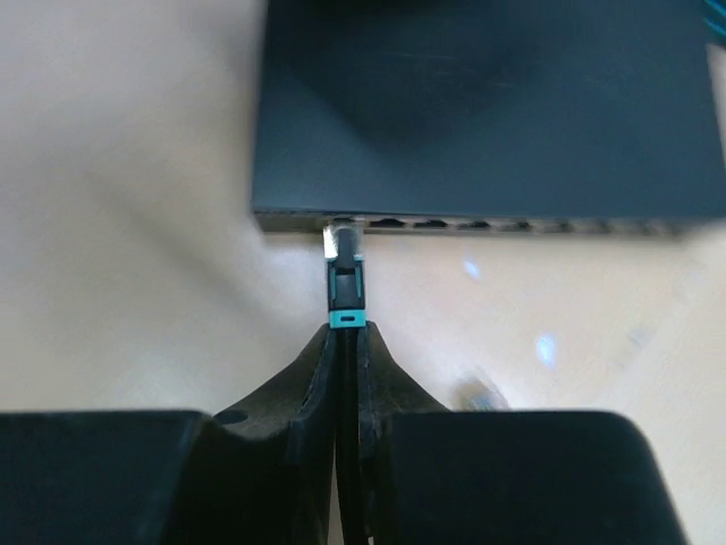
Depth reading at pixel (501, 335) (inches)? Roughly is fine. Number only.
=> 6
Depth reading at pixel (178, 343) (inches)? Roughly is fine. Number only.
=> 6
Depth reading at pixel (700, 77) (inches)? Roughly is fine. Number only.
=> 6
